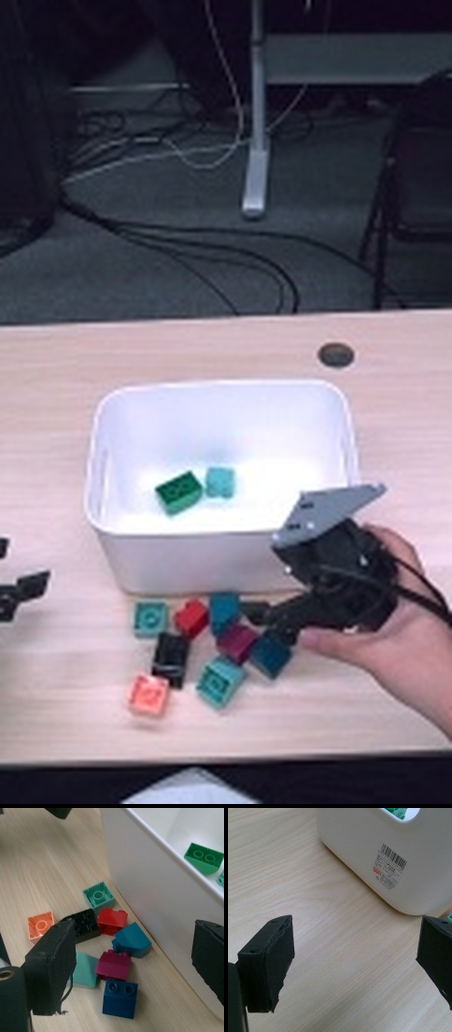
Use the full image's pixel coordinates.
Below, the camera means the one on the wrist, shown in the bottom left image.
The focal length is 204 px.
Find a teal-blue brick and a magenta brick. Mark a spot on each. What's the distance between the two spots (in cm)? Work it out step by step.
Teal-blue brick: pixel (131, 939), depth ≈ 21.8 cm
Magenta brick: pixel (114, 964), depth ≈ 20.6 cm
Difference in the image plane ≈ 3.1 cm
Depth difference = 21.8 − 20.6 = 1.2 cm
Distance = √(difference in the image plane² + depth difference²) = √(3.1² + 1.2²) = 3.3 cm
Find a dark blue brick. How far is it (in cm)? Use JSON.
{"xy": [119, 997], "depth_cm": 19.2}
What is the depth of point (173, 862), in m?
0.123
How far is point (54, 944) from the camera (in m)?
0.076
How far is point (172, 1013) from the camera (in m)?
0.210
